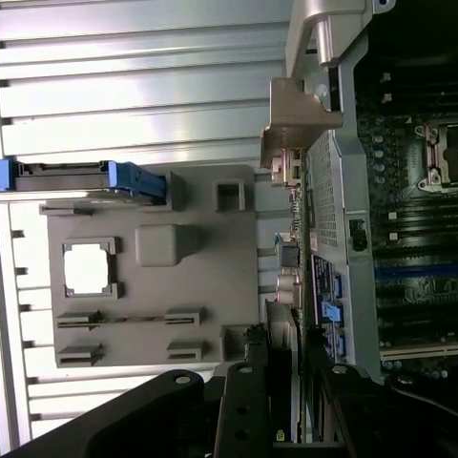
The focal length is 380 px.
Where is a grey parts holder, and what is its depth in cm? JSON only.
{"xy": [198, 288], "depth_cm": 39.8}
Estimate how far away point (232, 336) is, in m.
0.386
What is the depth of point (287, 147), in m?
0.143
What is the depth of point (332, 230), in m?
0.273
